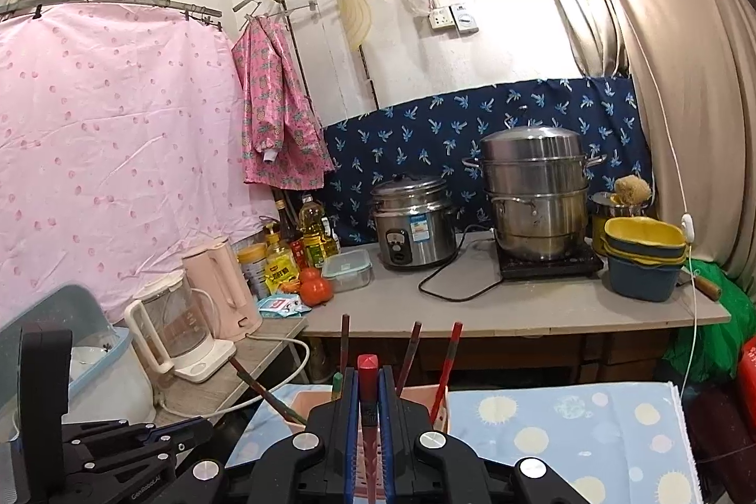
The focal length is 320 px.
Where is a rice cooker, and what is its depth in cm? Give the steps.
Location: (412, 210)
Endpoints: (375, 223), (453, 218)
Span in the image = √((453 − 375)² + (223 − 218)²) = 78 px
Physical span ≈ 23.0 cm
Distance = focal length × physical span ÷ span in the image = 320 × 23.0 ÷ 78 = 94.4 cm
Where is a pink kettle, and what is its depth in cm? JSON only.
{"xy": [212, 267], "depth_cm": 67.2}
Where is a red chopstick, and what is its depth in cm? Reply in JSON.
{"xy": [459, 326], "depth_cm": 32.7}
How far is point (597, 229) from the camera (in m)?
0.748
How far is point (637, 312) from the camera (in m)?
0.507
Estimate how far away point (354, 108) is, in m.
1.127
